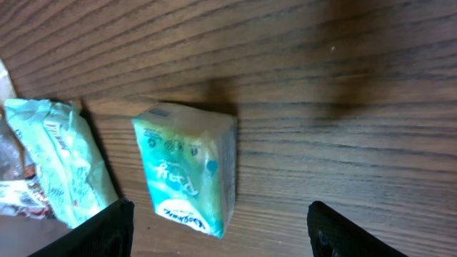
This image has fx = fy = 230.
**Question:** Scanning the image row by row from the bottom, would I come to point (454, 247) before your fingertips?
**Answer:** Yes

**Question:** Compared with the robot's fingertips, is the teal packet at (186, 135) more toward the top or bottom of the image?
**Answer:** Top

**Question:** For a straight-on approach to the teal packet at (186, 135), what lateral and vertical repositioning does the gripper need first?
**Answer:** Left 1.9 centimetres; up 2.2 centimetres

